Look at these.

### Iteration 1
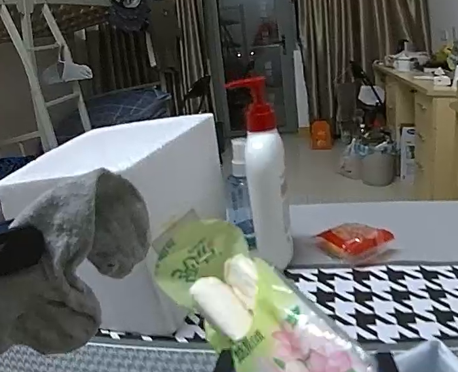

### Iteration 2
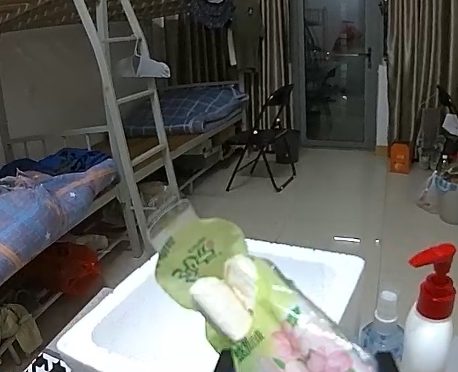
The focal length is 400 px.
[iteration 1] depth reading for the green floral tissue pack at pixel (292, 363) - 11 cm

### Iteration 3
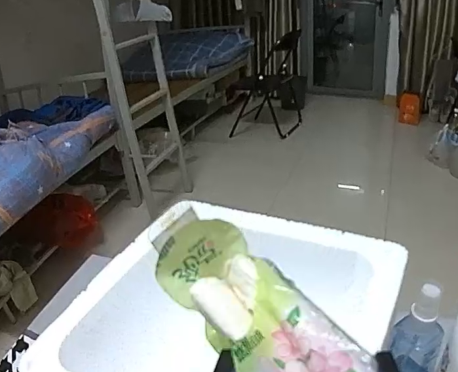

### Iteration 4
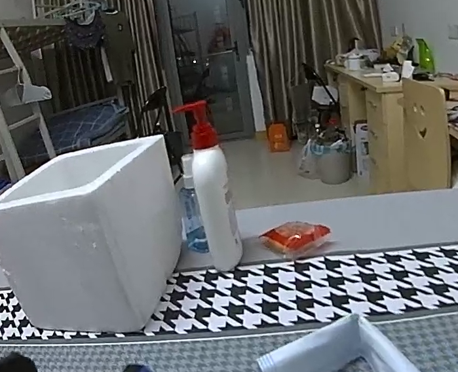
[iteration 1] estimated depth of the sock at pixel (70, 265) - 17 cm
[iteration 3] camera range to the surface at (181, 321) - 29 cm
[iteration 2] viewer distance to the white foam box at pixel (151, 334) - 31 cm
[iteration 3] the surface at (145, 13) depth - 181 cm
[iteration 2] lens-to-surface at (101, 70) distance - 172 cm
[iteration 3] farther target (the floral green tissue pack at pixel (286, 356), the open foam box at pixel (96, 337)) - The open foam box
